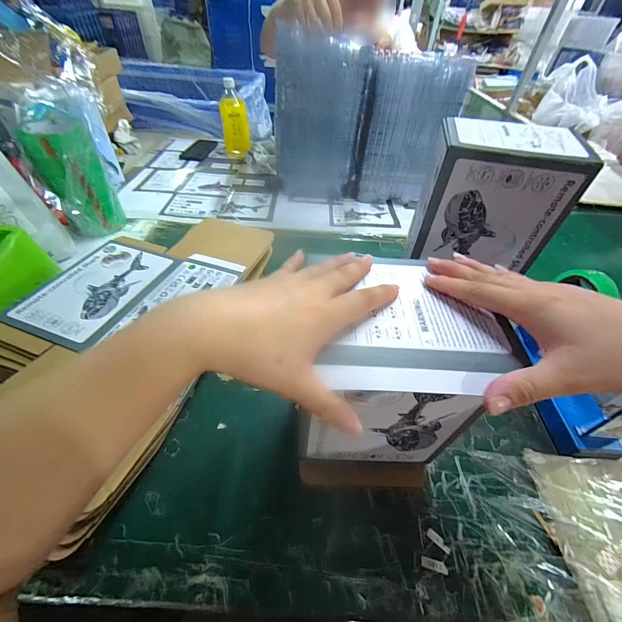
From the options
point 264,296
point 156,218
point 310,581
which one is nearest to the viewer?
point 264,296

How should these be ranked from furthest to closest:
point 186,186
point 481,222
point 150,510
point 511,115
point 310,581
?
point 511,115 → point 186,186 → point 481,222 → point 150,510 → point 310,581

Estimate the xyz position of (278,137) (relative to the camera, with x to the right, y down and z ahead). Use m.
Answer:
(-0.078, -0.414, 0.712)

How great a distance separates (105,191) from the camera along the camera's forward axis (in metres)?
0.592

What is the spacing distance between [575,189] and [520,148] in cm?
7.1

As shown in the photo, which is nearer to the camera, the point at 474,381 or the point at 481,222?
the point at 474,381

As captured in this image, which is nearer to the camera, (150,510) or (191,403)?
(150,510)

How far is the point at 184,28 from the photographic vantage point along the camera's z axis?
62.83 inches

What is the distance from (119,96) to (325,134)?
0.766 metres

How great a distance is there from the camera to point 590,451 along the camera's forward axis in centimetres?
33.7

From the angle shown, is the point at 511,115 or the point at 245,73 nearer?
the point at 245,73

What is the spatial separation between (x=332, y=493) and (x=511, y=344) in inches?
9.53

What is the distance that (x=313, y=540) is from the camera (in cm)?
29.6

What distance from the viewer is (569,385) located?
16.2 centimetres

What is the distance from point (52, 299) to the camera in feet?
1.361

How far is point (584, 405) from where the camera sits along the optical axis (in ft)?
1.220

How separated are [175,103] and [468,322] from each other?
1.263m

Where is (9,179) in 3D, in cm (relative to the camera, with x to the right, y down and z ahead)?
(-45.9, -20.0, 45.5)

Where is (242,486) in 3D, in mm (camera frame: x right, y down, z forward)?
(-76, 193, 328)

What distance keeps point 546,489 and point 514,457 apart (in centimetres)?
3.8

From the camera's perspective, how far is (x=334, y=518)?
0.309m

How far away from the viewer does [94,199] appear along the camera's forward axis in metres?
0.577

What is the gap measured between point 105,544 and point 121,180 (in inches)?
32.33
